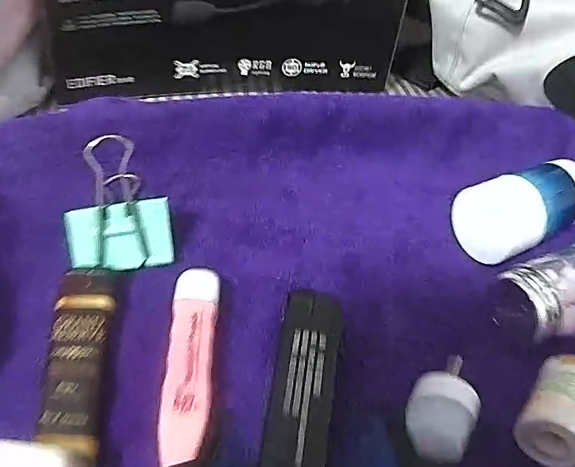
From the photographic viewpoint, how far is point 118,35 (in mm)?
263

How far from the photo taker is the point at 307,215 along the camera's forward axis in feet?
0.759

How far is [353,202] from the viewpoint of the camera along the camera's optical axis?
0.240 meters

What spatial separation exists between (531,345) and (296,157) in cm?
13.9

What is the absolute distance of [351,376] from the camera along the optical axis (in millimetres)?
179

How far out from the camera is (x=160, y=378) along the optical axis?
17.0cm

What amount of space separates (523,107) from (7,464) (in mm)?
296

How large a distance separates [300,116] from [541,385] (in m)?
0.161

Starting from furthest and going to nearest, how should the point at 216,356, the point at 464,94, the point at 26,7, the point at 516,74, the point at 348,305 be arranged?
the point at 464,94 > the point at 516,74 > the point at 26,7 > the point at 348,305 > the point at 216,356

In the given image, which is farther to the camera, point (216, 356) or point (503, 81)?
point (503, 81)

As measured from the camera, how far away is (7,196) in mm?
205

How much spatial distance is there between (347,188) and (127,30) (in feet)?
0.499

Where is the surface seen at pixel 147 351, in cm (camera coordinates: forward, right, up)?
(17.7, -5.1, -4.2)

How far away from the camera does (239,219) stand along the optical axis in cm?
22.6

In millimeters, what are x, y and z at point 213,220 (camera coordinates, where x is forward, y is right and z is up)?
(224, -33, 6)

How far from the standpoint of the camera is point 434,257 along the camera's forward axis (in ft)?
0.730

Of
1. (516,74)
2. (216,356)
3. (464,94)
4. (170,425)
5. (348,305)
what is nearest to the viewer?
(170,425)

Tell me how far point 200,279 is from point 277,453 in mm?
71

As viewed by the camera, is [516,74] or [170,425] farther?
[516,74]

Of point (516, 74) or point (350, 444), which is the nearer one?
point (350, 444)

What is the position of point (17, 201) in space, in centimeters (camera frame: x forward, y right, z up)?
(20.7, -12.1, 1.7)

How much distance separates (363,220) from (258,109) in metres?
0.072

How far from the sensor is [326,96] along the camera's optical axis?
0.245 m
